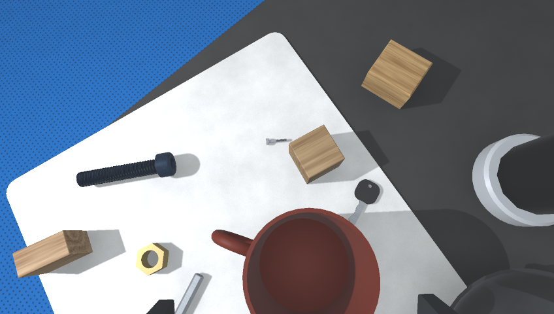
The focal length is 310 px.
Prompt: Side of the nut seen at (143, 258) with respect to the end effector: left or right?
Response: Left.

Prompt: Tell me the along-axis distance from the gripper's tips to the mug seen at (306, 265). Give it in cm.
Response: 16.3 cm.

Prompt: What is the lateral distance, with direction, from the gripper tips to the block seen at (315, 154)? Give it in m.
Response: Right: 0.031 m.

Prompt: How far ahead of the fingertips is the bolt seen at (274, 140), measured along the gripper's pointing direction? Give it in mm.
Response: 208 mm.

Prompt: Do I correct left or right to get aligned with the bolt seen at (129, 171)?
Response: Left.

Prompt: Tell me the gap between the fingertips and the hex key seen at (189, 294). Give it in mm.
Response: 197 mm.

